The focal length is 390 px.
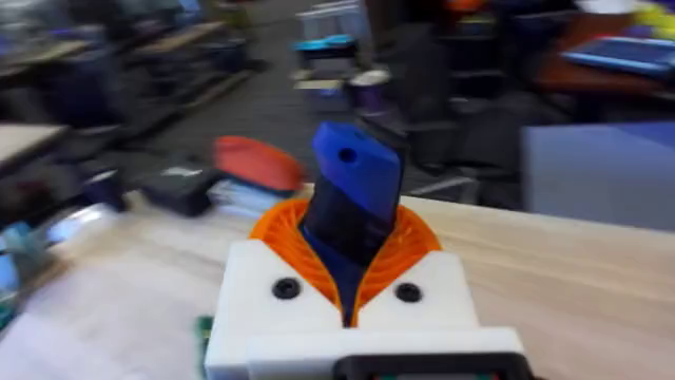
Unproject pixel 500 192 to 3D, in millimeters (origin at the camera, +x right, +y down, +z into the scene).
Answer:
(643, 33, 1566)

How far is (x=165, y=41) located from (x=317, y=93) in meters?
1.828

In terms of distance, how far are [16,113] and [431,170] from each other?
3.471m

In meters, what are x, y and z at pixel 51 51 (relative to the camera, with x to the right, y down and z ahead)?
(-2.530, -1.162, 3.354)

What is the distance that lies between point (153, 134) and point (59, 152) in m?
1.680

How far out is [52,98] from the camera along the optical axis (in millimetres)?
2765

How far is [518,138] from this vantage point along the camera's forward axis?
158.1cm

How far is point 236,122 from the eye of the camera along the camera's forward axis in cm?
360.3

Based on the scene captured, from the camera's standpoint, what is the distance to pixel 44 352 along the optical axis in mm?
636

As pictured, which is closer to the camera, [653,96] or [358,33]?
[653,96]

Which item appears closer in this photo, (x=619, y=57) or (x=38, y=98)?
(x=619, y=57)

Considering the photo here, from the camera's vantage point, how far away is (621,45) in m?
1.301

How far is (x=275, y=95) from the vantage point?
4010 mm

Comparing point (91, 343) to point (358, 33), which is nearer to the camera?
point (91, 343)

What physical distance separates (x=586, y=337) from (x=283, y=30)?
5658mm

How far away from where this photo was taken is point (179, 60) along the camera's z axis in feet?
13.615

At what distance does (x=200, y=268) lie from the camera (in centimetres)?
72.9
